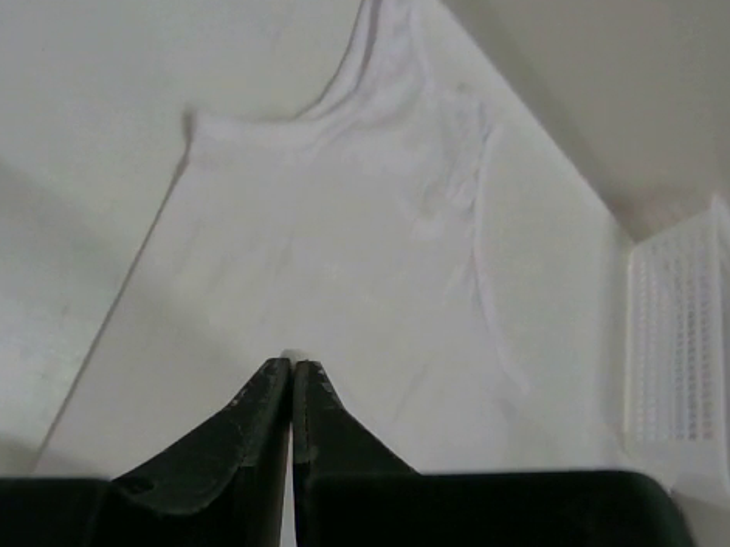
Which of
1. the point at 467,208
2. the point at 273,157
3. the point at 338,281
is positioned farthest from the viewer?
the point at 467,208

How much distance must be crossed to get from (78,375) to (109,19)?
180 mm

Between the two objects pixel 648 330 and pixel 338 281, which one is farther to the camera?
pixel 648 330

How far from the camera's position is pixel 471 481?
0.112 feet

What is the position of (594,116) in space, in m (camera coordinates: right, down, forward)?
(0.244, -0.167, 0.679)

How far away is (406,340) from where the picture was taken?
1.426 feet

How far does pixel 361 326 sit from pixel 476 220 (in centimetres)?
18.1

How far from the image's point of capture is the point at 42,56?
10.68 inches

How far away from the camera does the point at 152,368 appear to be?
0.932 feet

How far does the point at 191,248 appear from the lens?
1.026ft

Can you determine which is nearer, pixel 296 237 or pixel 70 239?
pixel 70 239

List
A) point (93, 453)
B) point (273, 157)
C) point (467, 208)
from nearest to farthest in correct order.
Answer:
1. point (93, 453)
2. point (273, 157)
3. point (467, 208)

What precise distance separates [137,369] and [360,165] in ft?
0.721

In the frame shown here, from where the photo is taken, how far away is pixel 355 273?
1.331 ft

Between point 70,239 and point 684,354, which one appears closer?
point 70,239

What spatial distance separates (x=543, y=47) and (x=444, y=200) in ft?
0.731

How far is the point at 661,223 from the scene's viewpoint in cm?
80.7

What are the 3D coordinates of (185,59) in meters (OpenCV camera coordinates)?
(-0.099, -0.118, 0.331)

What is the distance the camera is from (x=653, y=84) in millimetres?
627

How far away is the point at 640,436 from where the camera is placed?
678mm

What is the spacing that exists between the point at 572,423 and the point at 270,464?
0.560 meters

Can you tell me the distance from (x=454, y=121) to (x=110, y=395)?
37.8 centimetres

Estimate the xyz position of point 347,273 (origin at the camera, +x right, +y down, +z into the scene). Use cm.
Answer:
(-1.2, 0.0, 40.0)
